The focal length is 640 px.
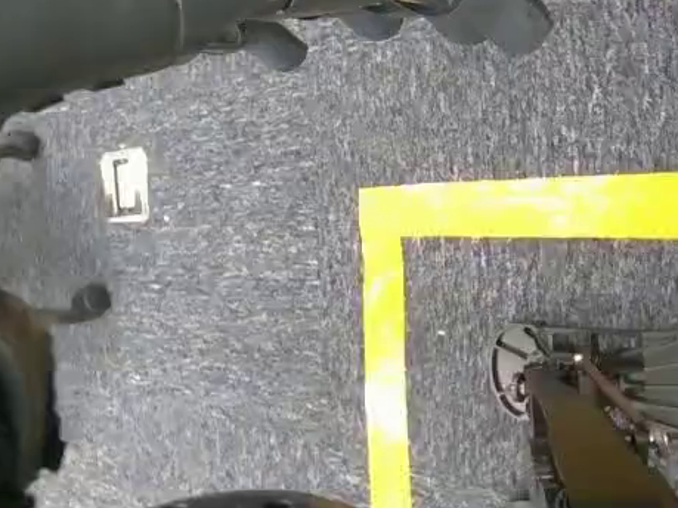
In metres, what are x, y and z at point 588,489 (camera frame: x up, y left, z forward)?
(-0.106, -0.112, 0.276)

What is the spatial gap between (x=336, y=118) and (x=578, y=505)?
1.745ft

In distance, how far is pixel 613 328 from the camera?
535 millimetres

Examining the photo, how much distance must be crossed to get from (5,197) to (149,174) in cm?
41.2

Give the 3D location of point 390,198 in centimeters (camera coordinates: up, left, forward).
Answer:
(6.0, -5.7, 67.6)

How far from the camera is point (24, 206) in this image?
1.143 metres

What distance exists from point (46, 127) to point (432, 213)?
738mm

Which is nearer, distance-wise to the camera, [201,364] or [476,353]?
[476,353]

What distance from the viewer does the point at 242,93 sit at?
801 millimetres

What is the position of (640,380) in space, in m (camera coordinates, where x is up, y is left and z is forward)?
(-0.107, -0.255, 0.516)

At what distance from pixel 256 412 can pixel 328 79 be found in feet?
1.435

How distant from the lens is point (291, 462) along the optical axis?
820 millimetres

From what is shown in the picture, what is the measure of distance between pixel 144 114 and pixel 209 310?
0.977 feet

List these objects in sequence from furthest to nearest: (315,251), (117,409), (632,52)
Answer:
1. (117,409)
2. (315,251)
3. (632,52)

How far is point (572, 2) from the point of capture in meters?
0.531

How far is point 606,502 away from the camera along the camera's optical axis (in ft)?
0.849

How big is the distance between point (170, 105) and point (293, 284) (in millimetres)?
316

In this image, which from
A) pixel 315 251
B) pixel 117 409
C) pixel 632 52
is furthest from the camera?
pixel 117 409

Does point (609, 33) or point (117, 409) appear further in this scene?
point (117, 409)

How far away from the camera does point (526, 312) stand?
591 mm

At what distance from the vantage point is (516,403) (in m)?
0.604

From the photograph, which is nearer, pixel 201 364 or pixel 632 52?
pixel 632 52

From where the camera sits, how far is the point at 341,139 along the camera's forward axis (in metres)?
0.712
